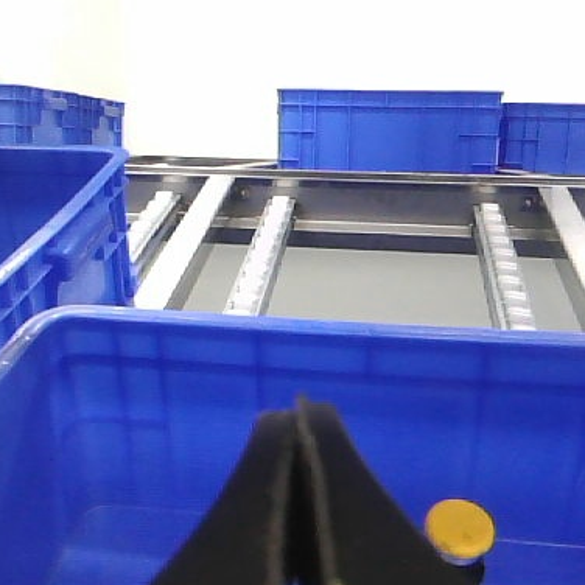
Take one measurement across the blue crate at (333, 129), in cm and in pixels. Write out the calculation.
True size ≈ 41.3 cm
Edges: (278, 130), (496, 132)
Apparent size = √((496 - 278)² + (132 - 130)²) = 218 px
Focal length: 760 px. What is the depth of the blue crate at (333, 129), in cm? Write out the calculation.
Depth = focal length × true size / apparent size = 760 × 41.3 / 218 = 144.0 cm
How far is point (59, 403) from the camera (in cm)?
50.2
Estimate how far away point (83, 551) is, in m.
0.52
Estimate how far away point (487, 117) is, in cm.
144.2
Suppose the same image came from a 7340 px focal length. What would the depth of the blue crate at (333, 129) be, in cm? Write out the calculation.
Depth = focal length × true size / apparent size = 7340 × 41.3 / 218 = 1390.6 cm
